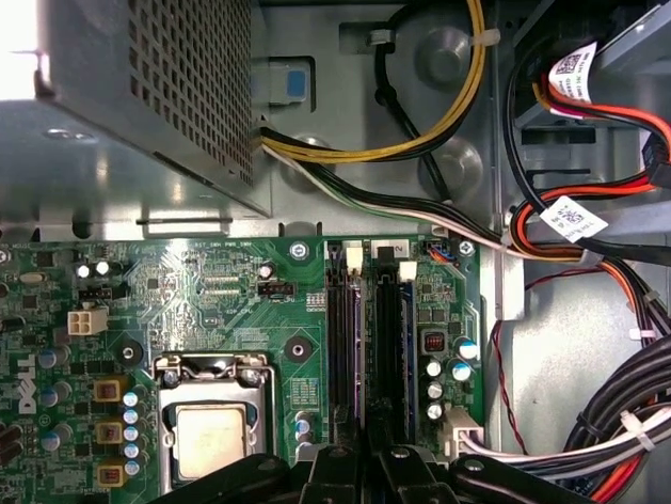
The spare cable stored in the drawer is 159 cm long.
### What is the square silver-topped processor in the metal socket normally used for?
It carries out a computer's instructions and calculations.

### depth of point (576, 49)
Give it in meters. Roughly is fine. Return JSON.
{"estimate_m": 0.13}

### The flat green circuit board at (220, 289) — depth? Give it in meters. Roughly is fine. Return JSON.
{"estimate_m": 0.19}

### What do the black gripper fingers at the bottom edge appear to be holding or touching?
A memory stick in its slot

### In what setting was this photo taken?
It was taken inside an open metal computer case.

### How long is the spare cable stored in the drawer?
The spare cable is 159 cm long.

